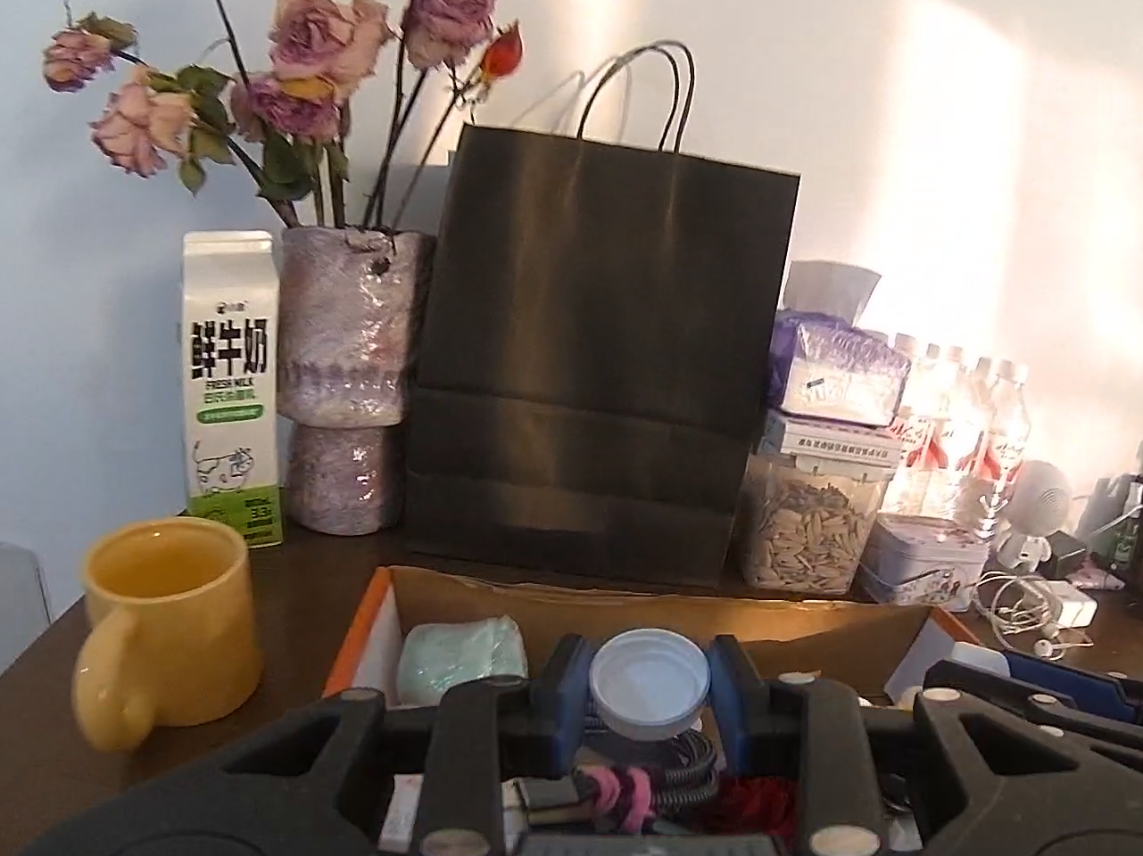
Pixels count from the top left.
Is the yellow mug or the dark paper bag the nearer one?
The yellow mug.
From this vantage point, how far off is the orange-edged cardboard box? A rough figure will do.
38 centimetres.
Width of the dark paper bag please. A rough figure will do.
25 centimetres.
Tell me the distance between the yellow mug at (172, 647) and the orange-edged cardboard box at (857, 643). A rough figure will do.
37 centimetres.
